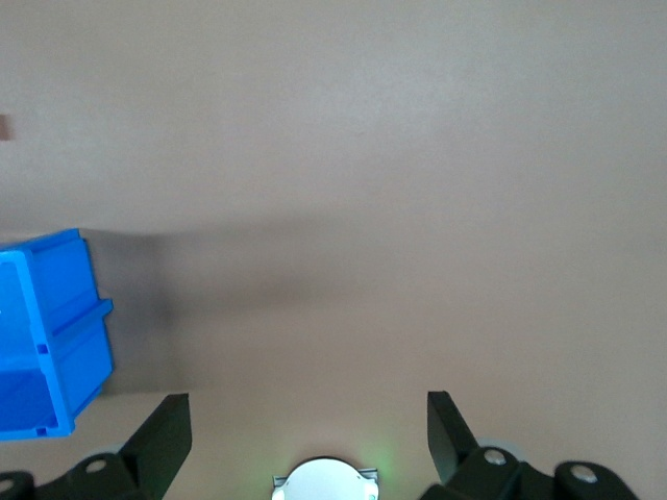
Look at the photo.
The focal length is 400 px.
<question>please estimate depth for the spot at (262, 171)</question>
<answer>~585 millimeters</answer>
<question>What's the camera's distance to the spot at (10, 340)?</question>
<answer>~634 millimeters</answer>
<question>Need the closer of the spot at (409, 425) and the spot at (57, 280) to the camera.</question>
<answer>the spot at (57, 280)</answer>
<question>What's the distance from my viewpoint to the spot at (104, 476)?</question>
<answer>~99 millimeters</answer>
